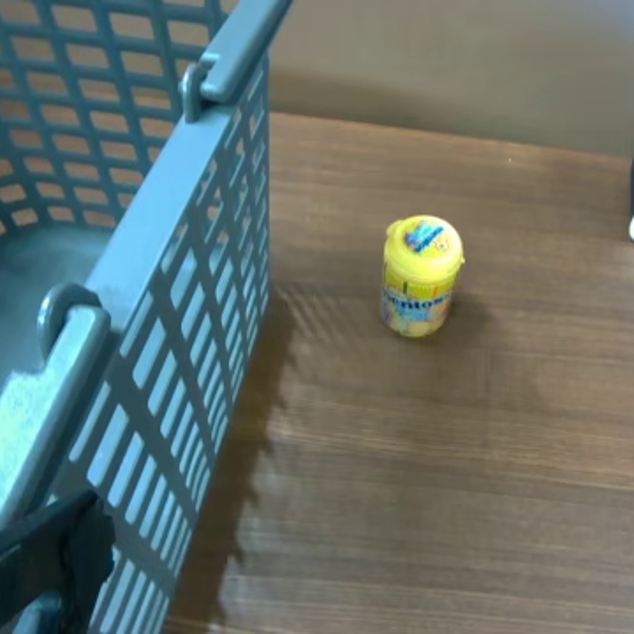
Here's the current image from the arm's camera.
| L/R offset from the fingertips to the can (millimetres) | right by 18 |
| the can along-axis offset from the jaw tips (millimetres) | 317 |
